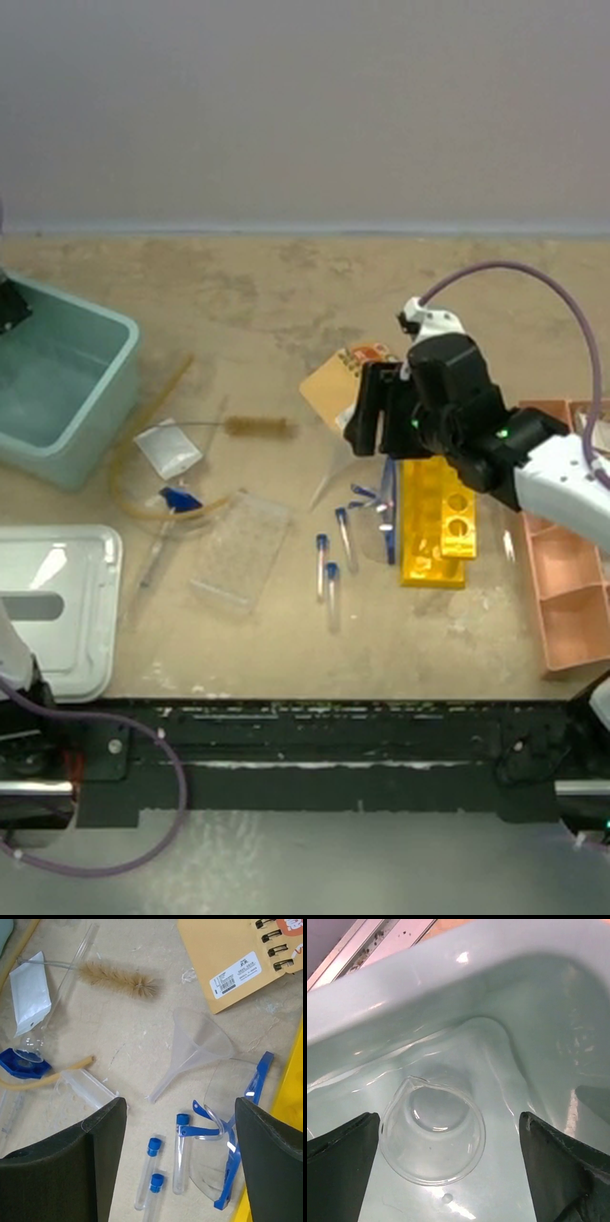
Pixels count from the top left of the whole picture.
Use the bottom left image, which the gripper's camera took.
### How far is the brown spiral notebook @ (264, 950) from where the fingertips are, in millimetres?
153

